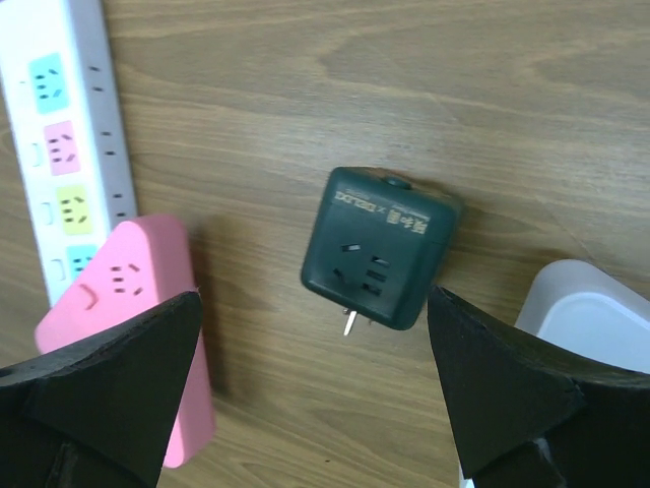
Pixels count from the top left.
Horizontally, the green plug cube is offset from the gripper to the right.
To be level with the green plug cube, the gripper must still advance 24 millimetres.
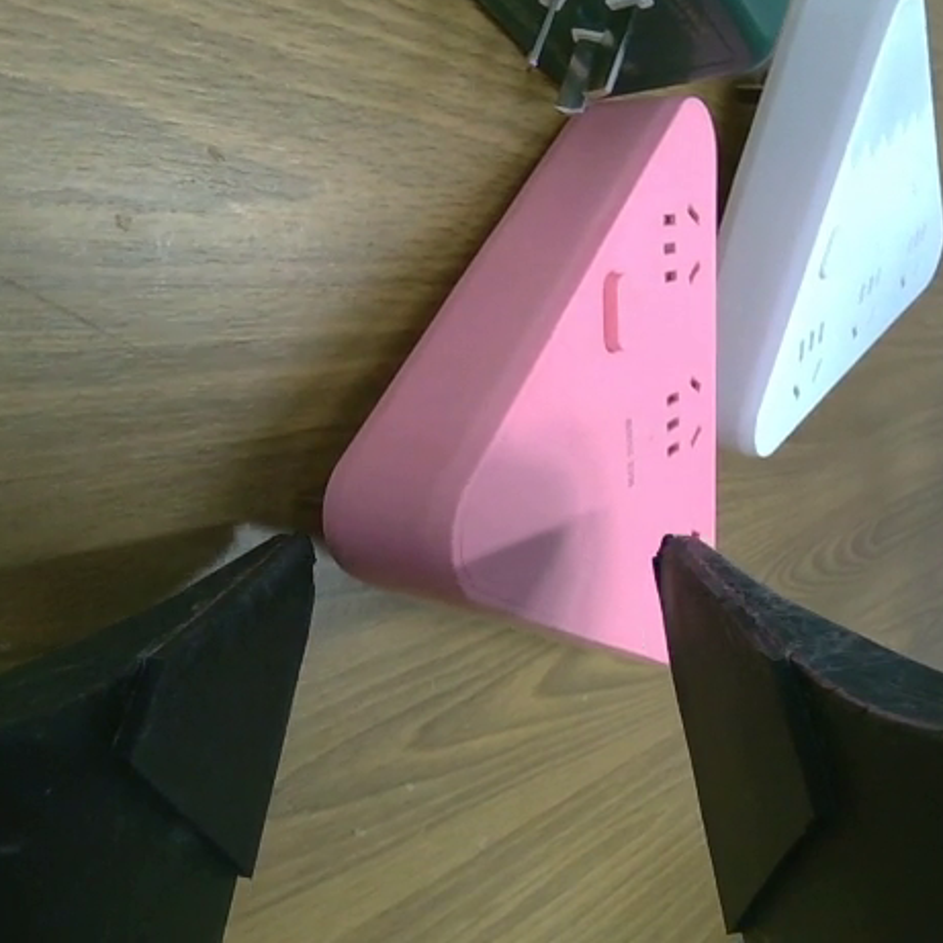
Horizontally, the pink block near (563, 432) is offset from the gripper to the right.
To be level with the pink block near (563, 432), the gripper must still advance 20 millimetres.
